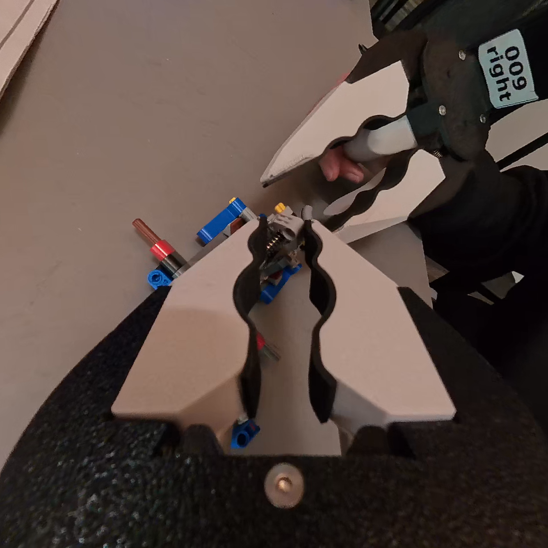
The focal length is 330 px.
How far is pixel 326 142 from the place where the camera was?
0.494 ft

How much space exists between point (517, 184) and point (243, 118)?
0.31 m

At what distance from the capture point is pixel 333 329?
8.2 centimetres

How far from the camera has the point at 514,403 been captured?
65mm

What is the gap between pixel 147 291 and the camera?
0.17 meters

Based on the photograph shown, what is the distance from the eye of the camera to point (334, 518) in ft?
0.16

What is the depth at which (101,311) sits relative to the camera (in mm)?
152

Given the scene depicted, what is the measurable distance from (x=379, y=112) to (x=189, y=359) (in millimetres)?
154

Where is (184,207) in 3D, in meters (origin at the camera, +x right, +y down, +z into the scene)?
(-0.052, -0.040, 0.194)

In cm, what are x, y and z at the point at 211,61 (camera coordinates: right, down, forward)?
(-4.8, -16.6, 25.2)

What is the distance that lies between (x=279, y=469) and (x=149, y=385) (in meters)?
0.03

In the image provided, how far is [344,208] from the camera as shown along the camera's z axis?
8.09 inches

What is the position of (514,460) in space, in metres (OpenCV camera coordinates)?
(0.042, 0.032, 0.057)

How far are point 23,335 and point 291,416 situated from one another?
0.13m

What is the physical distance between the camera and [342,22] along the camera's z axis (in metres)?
0.46

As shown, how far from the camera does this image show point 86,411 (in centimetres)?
6.7
